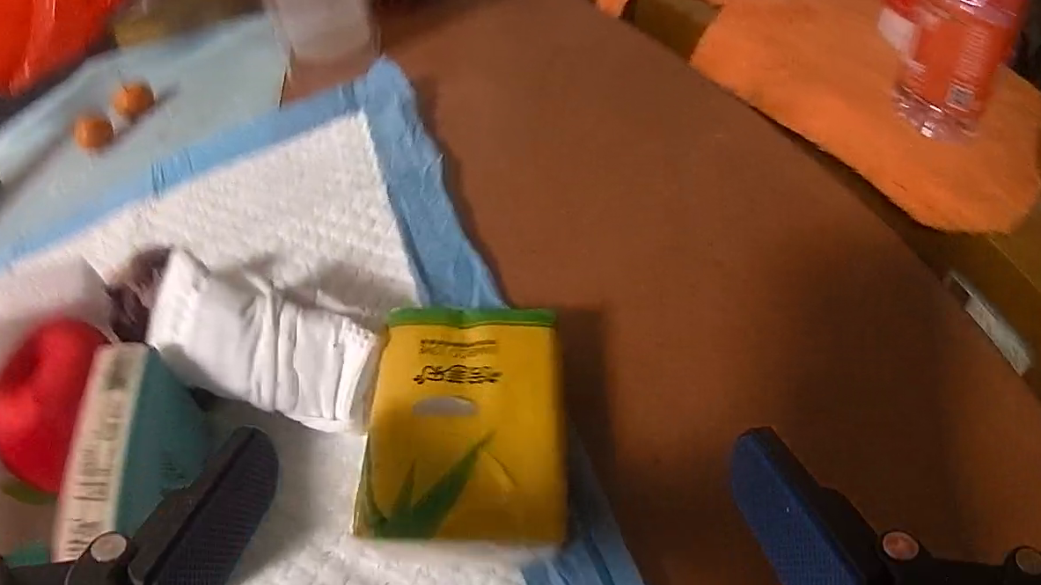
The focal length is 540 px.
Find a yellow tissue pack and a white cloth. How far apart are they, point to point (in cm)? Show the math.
Yellow tissue pack: pixel (463, 462), depth ≈ 13.2 cm
White cloth: pixel (238, 339), depth ≈ 15.1 cm
Gap across the image ≈ 7.6 cm
Depth gap = 15.1 - 13.2 = 1.9 cm
Straight-line distance = √(gap across the image² + depth gap²) = √(7.6² + 1.9²) = 7.8 cm
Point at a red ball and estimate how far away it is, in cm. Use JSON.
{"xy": [52, 402], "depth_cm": 13.0}
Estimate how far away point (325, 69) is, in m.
0.361
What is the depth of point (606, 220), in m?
0.228
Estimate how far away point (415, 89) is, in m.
0.325
